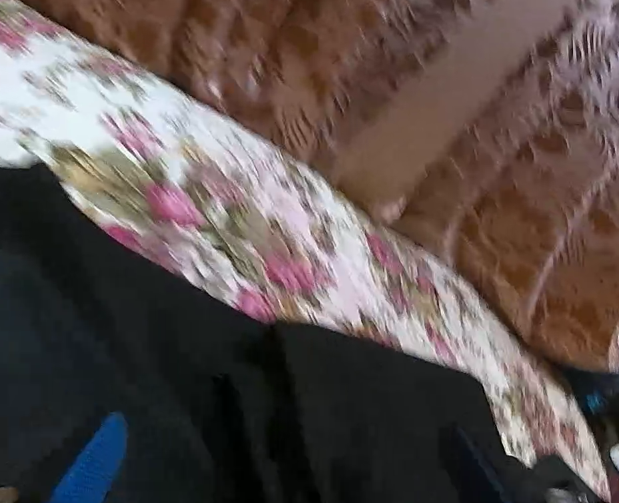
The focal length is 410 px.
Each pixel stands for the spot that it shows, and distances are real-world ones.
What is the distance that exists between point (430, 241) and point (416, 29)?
0.359 m

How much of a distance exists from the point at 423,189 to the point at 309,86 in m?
0.250

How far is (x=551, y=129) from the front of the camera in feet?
1.846

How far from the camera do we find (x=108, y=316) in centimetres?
15.6

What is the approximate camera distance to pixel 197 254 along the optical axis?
25.1 centimetres

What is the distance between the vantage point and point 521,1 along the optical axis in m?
0.374

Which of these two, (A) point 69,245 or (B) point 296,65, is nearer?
(A) point 69,245

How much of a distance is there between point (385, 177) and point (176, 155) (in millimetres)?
302

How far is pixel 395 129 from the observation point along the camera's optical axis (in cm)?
49.6

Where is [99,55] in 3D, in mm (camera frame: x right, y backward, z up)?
(-216, -356, 214)

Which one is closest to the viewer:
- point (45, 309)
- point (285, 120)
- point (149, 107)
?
point (45, 309)

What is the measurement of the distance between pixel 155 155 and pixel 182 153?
3.1 cm

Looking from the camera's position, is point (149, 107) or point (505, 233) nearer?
point (149, 107)

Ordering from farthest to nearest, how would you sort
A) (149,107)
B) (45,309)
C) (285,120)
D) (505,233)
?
(505,233), (285,120), (149,107), (45,309)

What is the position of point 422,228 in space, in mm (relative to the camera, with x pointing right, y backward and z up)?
(190, -670, 41)

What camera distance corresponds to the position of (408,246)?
0.630 metres

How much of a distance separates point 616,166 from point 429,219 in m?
0.367

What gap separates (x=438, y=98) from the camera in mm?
460

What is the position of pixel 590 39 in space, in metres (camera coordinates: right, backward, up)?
(0.398, -0.418, 0.309)

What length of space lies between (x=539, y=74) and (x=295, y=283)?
0.454 metres

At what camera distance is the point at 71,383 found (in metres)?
0.130

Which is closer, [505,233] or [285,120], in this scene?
[285,120]

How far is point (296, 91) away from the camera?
47.6 cm
